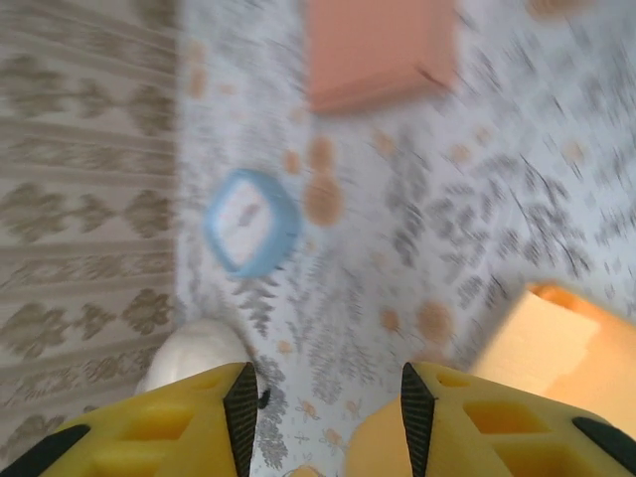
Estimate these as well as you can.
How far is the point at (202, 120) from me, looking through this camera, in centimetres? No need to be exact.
48 cm.
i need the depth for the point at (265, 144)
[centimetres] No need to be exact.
40 cm.
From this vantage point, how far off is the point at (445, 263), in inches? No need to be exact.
11 in.
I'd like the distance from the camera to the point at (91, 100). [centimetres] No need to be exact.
47 cm.
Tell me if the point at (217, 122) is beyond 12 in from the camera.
Yes.
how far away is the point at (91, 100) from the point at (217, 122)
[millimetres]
163 mm.
